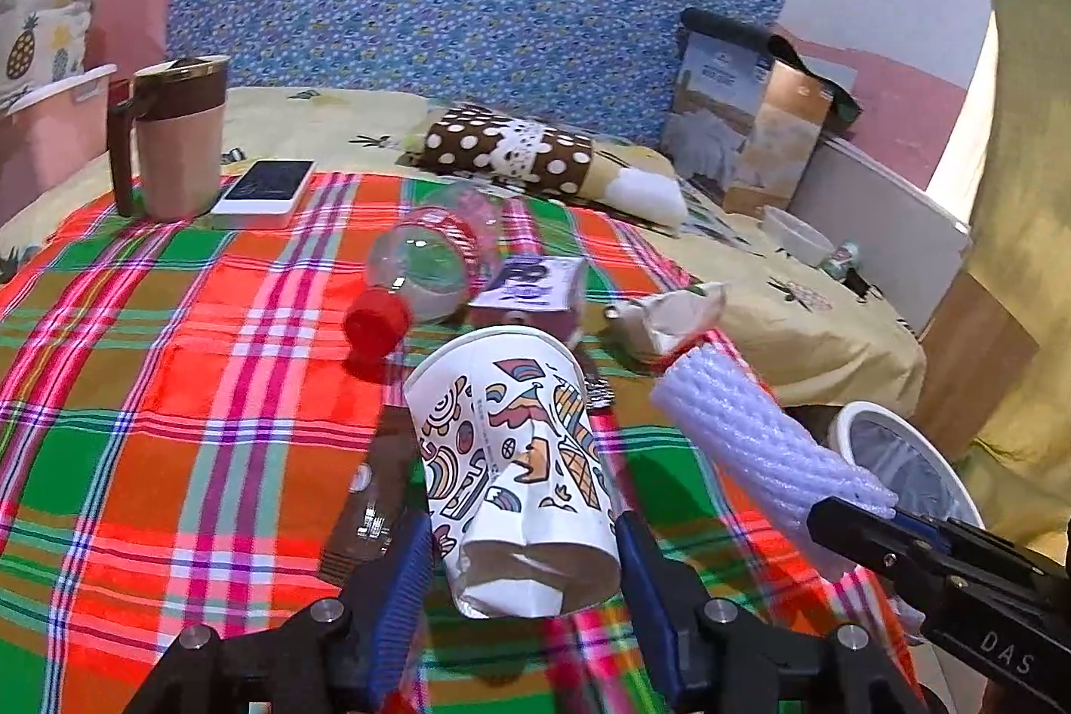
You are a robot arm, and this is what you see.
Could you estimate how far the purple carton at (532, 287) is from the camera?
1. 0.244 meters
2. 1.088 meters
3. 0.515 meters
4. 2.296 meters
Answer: 1. 0.244 meters
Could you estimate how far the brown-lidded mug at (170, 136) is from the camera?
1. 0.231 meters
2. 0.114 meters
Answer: 1. 0.231 meters
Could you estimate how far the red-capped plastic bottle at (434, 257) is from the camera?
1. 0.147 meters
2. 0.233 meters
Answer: 2. 0.233 meters
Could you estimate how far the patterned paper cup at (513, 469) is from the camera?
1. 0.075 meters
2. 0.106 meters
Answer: 2. 0.106 meters
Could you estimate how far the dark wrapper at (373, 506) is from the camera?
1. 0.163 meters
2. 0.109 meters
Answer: 1. 0.163 meters
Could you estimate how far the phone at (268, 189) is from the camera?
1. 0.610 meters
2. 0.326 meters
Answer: 2. 0.326 meters
